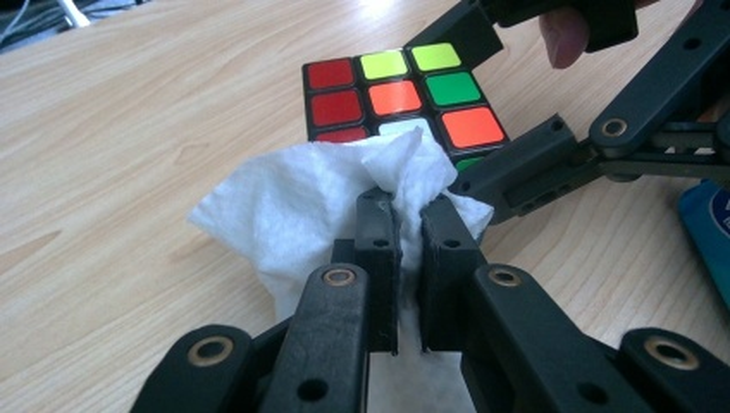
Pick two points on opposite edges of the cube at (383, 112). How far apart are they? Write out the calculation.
Actual size ≈ 5.6 cm
Endpoints: (308, 120), (488, 102)
Size in pixels = √((488 - 308)² + (120 - 102)²) = 181 px
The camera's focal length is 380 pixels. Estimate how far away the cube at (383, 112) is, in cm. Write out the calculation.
Distance from the camera = focal length · actual size / size in pixels = 380 · 5.6 / 181 = 11.8 cm
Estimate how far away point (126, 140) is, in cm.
22.2
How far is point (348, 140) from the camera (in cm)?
10.0
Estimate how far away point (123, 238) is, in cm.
18.1
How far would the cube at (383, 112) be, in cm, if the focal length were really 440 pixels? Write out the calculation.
Distance from the camera = focal length · actual size / size in pixels = 440 · 5.6 / 181 = 13.6 cm
